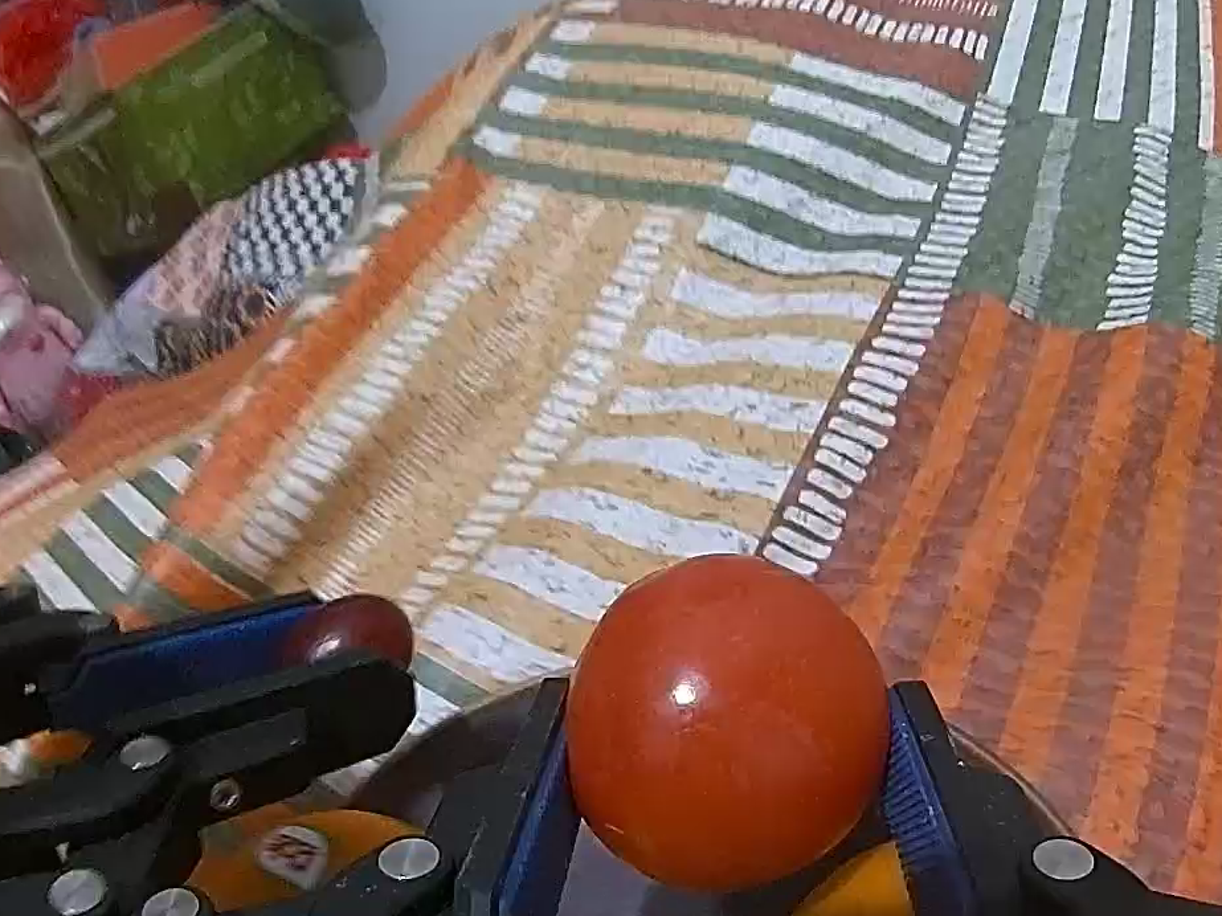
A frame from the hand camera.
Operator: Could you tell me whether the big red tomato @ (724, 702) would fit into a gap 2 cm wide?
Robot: No
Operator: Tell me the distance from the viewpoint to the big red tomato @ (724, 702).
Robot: 9.6 cm
